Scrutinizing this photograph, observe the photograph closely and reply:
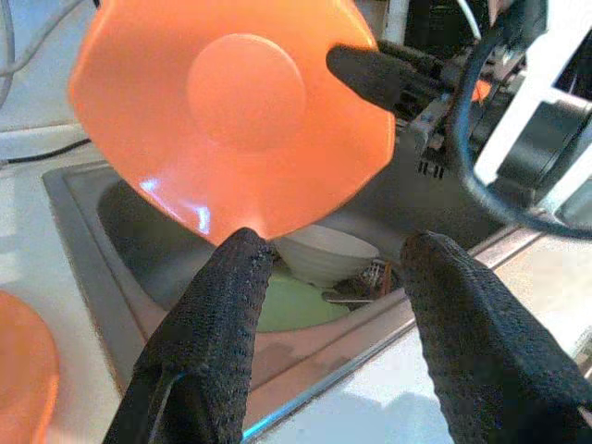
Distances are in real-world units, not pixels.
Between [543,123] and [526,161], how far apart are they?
0.016 metres

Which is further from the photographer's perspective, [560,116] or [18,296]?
[18,296]

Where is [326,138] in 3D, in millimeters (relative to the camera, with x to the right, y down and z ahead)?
(19, -60, 261)

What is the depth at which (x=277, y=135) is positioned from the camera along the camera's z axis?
28.0cm

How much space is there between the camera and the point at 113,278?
0.903ft

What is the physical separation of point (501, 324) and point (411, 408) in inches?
5.93

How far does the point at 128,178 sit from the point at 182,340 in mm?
253

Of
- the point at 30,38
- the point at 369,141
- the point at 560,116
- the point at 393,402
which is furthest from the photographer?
the point at 30,38

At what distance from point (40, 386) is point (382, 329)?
18.9cm

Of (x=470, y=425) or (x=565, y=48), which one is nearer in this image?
(x=470, y=425)

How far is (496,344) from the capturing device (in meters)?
0.061

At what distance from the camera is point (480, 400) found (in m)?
0.064

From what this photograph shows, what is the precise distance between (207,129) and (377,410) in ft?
0.735

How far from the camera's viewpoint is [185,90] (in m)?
0.270

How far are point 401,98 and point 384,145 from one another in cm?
4.9

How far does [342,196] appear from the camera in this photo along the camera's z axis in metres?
0.273

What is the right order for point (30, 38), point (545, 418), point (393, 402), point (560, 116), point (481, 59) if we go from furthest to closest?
1. point (30, 38)
2. point (393, 402)
3. point (560, 116)
4. point (481, 59)
5. point (545, 418)

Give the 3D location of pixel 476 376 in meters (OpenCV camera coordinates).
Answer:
(0.031, 0.026, 0.064)

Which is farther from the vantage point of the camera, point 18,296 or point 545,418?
point 18,296

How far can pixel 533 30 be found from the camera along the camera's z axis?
128 millimetres

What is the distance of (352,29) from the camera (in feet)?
0.682

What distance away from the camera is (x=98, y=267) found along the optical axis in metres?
0.287

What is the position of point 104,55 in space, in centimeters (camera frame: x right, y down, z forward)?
(-12.7, -11.0, 23.9)
